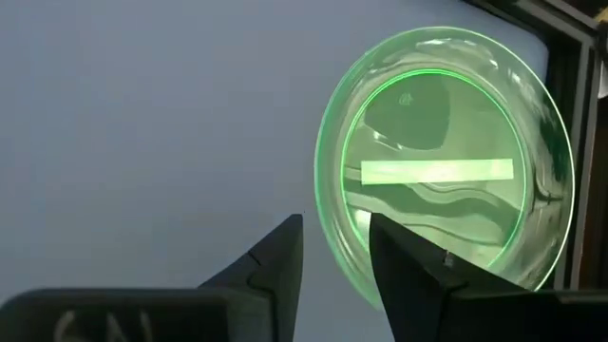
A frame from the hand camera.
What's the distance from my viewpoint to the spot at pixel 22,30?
Around 4.7 inches

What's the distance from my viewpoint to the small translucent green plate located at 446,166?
Around 6.7 inches

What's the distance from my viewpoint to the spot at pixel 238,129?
Around 5.5 inches

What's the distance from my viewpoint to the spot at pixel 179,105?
Around 5.2 inches

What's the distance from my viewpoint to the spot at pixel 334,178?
Around 5.9 inches

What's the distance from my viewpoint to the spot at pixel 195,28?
Around 5.4 inches

